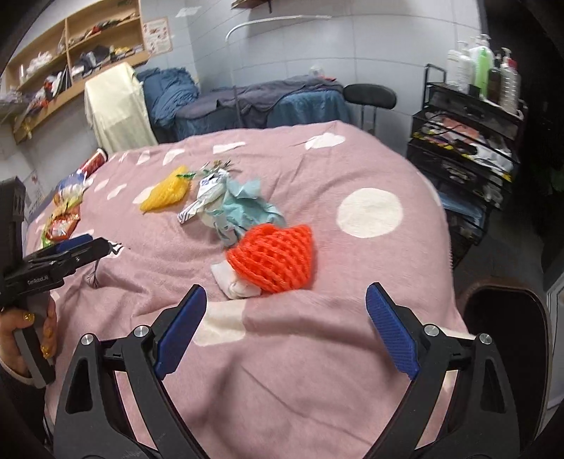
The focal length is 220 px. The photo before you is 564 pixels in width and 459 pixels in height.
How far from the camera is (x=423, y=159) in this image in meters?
0.50

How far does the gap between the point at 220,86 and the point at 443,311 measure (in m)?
2.86

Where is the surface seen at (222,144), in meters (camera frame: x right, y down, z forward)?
(-0.136, -0.186, 0.425)

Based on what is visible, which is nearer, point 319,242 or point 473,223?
point 319,242

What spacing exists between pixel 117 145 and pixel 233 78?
55.91 inches

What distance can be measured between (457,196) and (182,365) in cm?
78.3

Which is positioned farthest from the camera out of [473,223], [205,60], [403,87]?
[205,60]

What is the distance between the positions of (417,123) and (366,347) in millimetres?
615

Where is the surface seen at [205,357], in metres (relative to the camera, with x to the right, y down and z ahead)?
(-0.056, 0.088, 0.127)

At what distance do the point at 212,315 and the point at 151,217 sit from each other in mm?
214

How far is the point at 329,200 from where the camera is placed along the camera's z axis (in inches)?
9.19

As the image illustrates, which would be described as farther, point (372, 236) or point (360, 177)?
point (360, 177)

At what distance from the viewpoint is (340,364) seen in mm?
110

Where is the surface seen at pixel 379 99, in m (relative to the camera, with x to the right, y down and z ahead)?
(0.496, -0.702, 0.924)

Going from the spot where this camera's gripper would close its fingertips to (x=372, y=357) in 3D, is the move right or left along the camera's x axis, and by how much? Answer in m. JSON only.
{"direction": "right", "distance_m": 0.051}

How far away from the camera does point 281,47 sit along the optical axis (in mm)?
1240

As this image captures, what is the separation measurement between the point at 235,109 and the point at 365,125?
771 mm

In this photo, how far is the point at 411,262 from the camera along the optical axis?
16.1 centimetres

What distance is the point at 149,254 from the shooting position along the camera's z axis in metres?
0.23

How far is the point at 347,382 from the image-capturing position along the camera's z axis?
101mm

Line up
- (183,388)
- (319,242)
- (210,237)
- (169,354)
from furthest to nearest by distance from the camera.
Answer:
(210,237)
(319,242)
(183,388)
(169,354)

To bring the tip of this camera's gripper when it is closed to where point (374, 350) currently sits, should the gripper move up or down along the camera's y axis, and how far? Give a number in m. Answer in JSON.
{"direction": "down", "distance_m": 0.036}

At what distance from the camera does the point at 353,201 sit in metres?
0.22

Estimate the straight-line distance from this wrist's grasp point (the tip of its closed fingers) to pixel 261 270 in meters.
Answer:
0.04

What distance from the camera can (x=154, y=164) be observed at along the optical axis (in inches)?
19.07

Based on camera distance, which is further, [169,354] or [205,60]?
[205,60]

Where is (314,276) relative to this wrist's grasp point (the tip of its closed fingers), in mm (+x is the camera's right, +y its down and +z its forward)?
(22, 1, 48)
